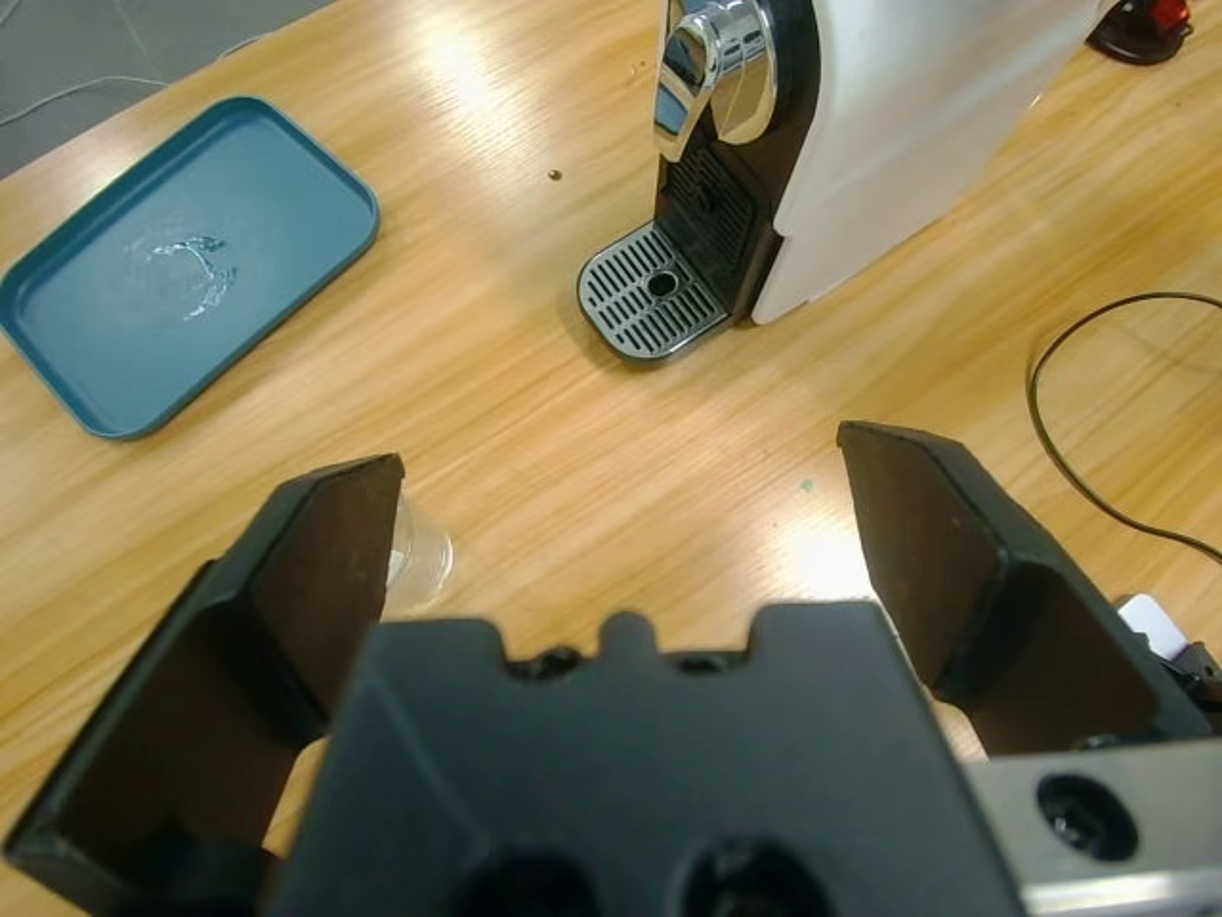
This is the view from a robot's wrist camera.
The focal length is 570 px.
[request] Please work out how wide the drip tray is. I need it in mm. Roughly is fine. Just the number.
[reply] 73
